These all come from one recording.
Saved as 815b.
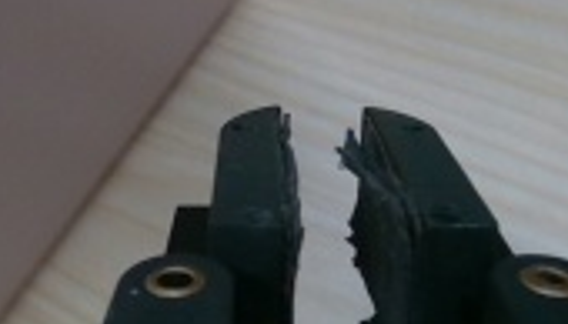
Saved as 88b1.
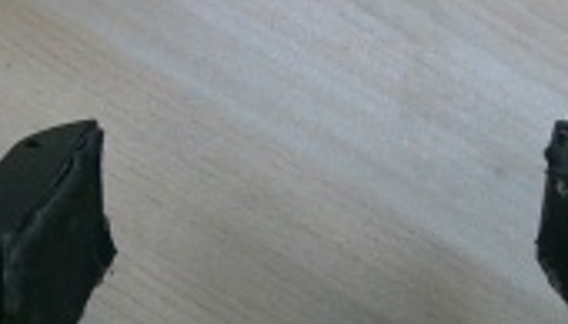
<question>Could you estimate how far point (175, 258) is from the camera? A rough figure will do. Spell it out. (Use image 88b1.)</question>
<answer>One hundred thirty-one millimetres</answer>
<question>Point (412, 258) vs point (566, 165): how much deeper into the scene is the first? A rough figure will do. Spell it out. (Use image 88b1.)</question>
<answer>Thirty-seven millimetres</answer>
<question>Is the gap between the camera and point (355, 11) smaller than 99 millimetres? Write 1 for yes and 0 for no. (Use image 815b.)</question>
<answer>0</answer>
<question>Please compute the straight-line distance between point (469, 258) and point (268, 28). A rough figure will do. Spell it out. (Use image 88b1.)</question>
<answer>Fifty-eight millimetres</answer>
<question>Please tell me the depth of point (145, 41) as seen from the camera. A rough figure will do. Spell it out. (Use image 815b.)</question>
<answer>One hundred seventy-nine millimetres</answer>
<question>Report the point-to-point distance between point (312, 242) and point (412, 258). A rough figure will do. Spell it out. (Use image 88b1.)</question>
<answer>Eighteen millimetres</answer>
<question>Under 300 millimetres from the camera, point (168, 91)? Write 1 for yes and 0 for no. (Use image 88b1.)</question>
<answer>1</answer>
